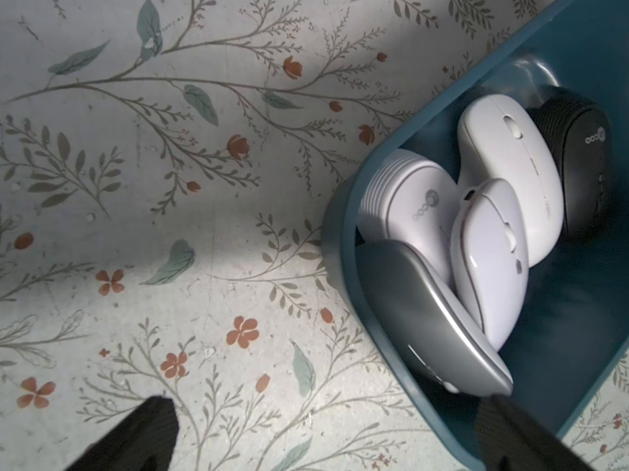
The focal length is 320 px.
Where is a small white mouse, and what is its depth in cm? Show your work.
Pixel: (503, 147)
Edge pixels: (462, 115), (562, 227)
Size in pixels = sqrt((562 - 462)^2 + (227 - 115)^2) = 150 px
Actual size ≈ 9.6 cm
Distance from the camera = focal length * actual size / size in pixels = 320 * 9.6 / 150 = 20.5 cm
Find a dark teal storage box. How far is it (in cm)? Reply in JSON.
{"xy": [597, 43], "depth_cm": 20.9}
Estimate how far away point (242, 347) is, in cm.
17.4
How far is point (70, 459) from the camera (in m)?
0.150
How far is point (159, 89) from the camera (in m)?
0.162
